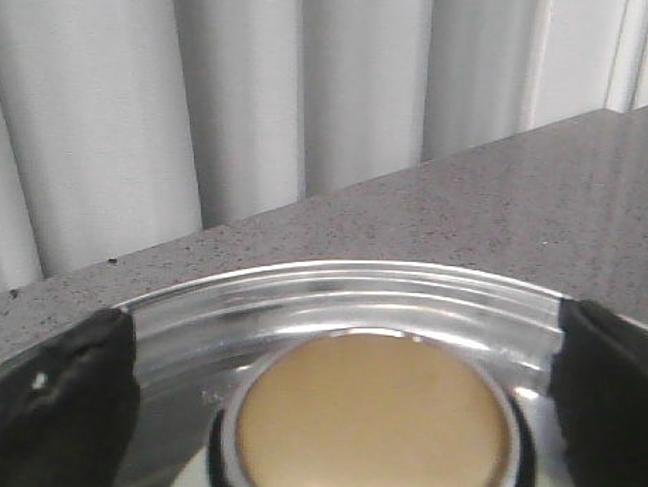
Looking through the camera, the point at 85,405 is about 8.5 cm away.
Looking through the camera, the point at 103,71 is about 44.1 cm away.
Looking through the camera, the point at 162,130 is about 47.6 cm away.
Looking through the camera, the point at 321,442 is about 9.0 cm away.
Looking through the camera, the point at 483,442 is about 9.0 cm away.
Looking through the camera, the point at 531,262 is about 49.2 cm away.
